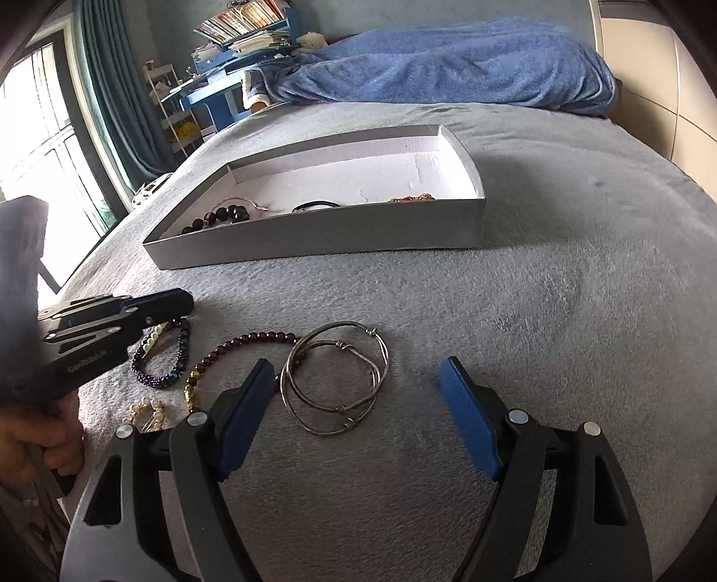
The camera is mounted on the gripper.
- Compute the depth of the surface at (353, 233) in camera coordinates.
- Approximately 6.8 in.
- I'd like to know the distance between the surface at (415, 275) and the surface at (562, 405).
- Approximately 4.3 in.
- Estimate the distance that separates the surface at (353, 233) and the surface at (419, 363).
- Approximately 3.6 in.
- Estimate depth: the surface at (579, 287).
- Approximately 5.1 in.
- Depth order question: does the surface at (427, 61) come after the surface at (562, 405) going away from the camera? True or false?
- True.
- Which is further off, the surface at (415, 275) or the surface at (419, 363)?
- The surface at (415, 275).
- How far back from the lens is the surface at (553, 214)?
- Approximately 7.2 in.
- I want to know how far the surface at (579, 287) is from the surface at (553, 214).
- Approximately 3.4 in.
